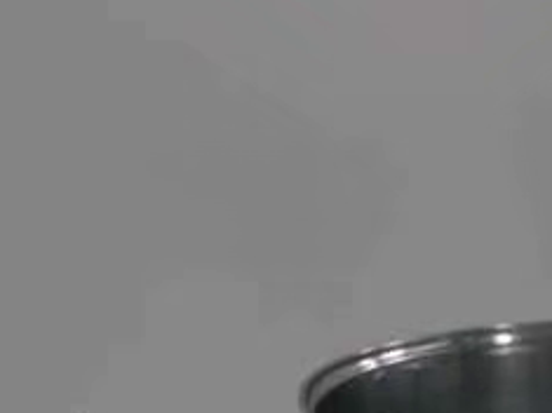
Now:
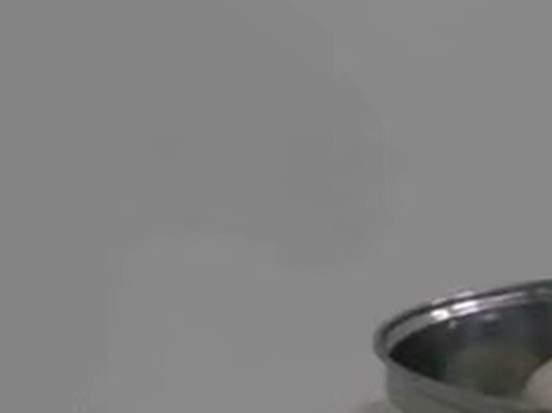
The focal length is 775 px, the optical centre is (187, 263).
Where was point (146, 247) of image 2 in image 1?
[93, 288]
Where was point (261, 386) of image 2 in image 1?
out of view
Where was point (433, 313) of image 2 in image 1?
[361, 363]
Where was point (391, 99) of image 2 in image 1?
[334, 145]
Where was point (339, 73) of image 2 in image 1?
[283, 120]
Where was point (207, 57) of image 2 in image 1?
[155, 102]
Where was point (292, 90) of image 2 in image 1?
[238, 135]
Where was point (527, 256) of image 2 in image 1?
[467, 298]
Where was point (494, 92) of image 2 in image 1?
[433, 139]
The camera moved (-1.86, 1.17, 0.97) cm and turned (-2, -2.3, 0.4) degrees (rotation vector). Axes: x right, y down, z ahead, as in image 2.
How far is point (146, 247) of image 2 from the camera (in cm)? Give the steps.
Same point in image 1: (93, 288)
Lens distortion: small
Without the rotation = (93, 288) rotated by (2, 2.3, -0.4) degrees = (125, 261)
Disparity in x = 125 - 146 = -21 px
Pixels from centre = 125 - 187 = -62 px
Depth = (focal length * move right - pixels from centre * move ahead) / disparity = (775 * (-1.86) - (-62) * 0.97) / (-21) = (-1441.5 - (-60.14)) / (-21) = -1381.36 / (-21) = 65.8 cm
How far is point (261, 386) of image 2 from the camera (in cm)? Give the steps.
Same point in image 1: out of view, so can't triangulate
Depth ~ 67.5 cm
